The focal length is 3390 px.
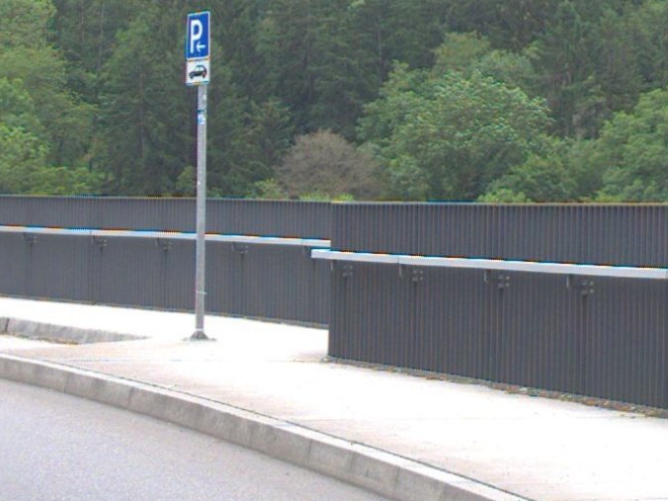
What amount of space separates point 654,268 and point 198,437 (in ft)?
10.5

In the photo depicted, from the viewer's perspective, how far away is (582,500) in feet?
50.1

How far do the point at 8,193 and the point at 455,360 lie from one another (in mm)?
19454

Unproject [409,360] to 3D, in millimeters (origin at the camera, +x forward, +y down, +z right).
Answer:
(26889, 868, 603)

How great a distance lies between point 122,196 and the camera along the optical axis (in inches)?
1627

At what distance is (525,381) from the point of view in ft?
79.3

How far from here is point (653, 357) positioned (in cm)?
2178

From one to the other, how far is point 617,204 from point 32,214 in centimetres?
2221

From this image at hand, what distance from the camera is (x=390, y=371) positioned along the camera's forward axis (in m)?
25.8

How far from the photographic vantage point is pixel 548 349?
2381cm

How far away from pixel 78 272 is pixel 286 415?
22.0m

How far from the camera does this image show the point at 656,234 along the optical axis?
2171 cm

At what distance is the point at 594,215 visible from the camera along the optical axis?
23.0 m

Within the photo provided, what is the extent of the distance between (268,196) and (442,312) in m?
11.5

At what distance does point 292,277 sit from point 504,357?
12322mm

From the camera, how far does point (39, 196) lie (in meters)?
43.8

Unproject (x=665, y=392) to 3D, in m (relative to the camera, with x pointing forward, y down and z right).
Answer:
(21.55, 0.90, 2.11)

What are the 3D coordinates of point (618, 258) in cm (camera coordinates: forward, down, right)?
(2253, 5, 189)
